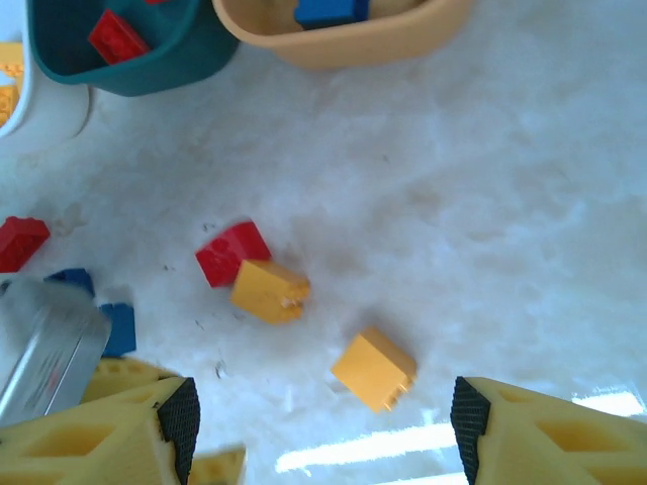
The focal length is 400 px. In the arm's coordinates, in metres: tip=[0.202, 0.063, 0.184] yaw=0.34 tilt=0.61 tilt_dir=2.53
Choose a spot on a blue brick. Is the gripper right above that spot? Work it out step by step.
Blue brick: pixel (77, 277)
Spot straight below the gripper: (427, 309)
Offset right in the image ≈ -0.305 m
Offset up in the image ≈ 0.020 m
Image right, in the arm's axes = (cos(yaw), sin(yaw)) = (cos(0.34), sin(0.34)) = (0.943, 0.333)
Image up, in the arm's axes = (-sin(yaw), cos(yaw)) = (-0.333, 0.943)
Move = offset right × image right + offset up × image up = -0.305 × (0.943, 0.333) + 0.020 × (-0.333, 0.943) = (-0.294, -0.083) m
Goal = tip + move = (0.202, 0.063) + (-0.294, -0.083) = (-0.092, -0.020) m
Length of the move = √((-0.294)² + (-0.083)²) = 0.305 m
Lined up (within 0.02 m)? 0.305 ≥ 0.02, so no
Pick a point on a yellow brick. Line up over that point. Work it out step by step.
Yellow brick: pixel (270, 292)
Spot straight below the gripper: (427, 309)
Offset right in the image ≈ -0.098 m
Offset up in the image ≈ 0.012 m
Image right, in the arm's axes = (cos(yaw), sin(yaw)) = (cos(0.34), sin(0.34)) = (0.943, 0.333)
Image up, in the arm's axes = (-sin(yaw), cos(yaw)) = (-0.333, 0.943)
Move = offset right × image right + offset up × image up = -0.098 × (0.943, 0.333) + 0.012 × (-0.333, 0.943) = (-0.096, -0.021) m
Goal = tip + move = (0.202, 0.063) + (-0.096, -0.021) = (0.106, 0.042) m
Length of the move = √((-0.096)² + (-0.021)²) = 0.098 m
Lined up before moving (within 0.02 m)? 0.098 ≥ 0.02, so no
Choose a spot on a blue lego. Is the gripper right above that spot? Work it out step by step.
Blue lego: pixel (313, 14)
Spot straight below the gripper: (427, 309)
Offset right in the image ≈ -0.062 m
Offset up in the image ≈ 0.191 m
Image right, in the arm's axes = (cos(yaw), sin(yaw)) = (cos(0.34), sin(0.34)) = (0.943, 0.333)
Image up, in the arm's axes = (-sin(yaw), cos(yaw)) = (-0.333, 0.943)
Move = offset right × image right + offset up × image up = -0.062 × (0.943, 0.333) + 0.191 × (-0.333, 0.943) = (-0.122, 0.159) m
Goal = tip + move = (0.202, 0.063) + (-0.122, 0.159) = (0.080, 0.222) m
Length of the move = √((-0.122)² + 0.159²) = 0.200 m
Lined up (within 0.02 m)? 0.200 ≥ 0.02, so no
